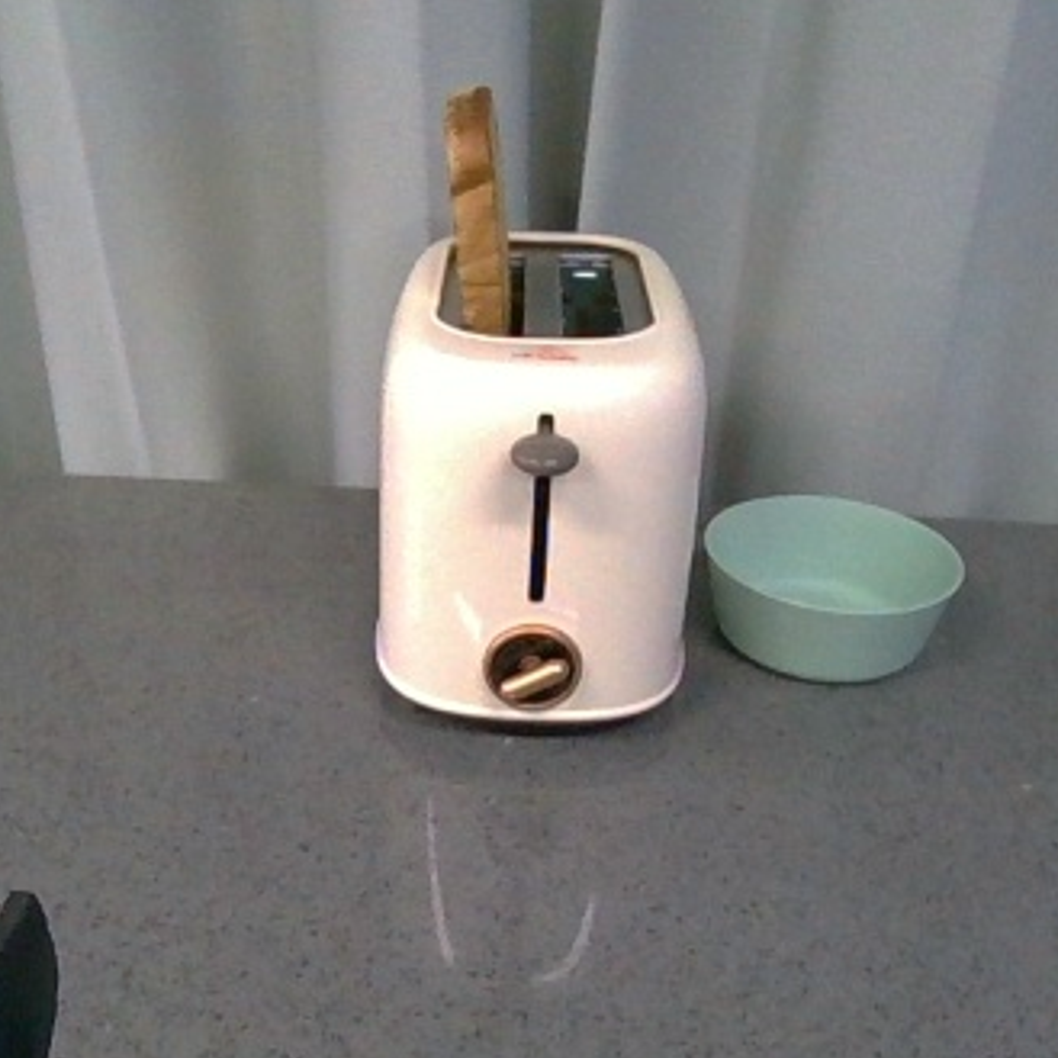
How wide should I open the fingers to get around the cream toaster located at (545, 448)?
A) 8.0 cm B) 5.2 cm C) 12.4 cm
C)
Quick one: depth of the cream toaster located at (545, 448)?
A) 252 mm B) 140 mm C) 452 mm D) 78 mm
C)
